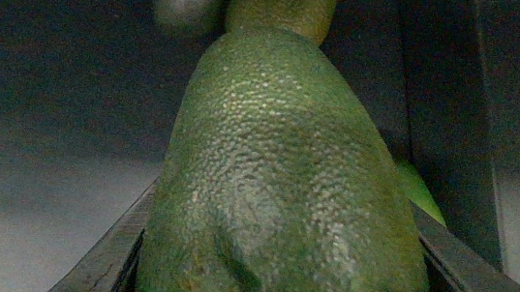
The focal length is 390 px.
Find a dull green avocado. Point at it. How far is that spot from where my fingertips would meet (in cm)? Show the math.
Where the fingertips would meet: at (258, 185), depth ≈ 10.0 cm
Dull green avocado: at (282, 224), depth ≈ 5.7 cm
Ahead = object depth − fingertip depth = 5.7 − 10.0 = -4.3 cm
Right of the fingertips ≈ 0.0 cm
Down from the fingertips ≈ -0.4 cm
Total distance = √(ahead² + right² + down²) = √((-4.3)² + 0.0² + (-0.4)²) = 4.3 cm
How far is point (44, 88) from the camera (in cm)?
30.2
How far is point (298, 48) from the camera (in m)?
0.076
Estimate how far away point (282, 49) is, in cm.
7.4
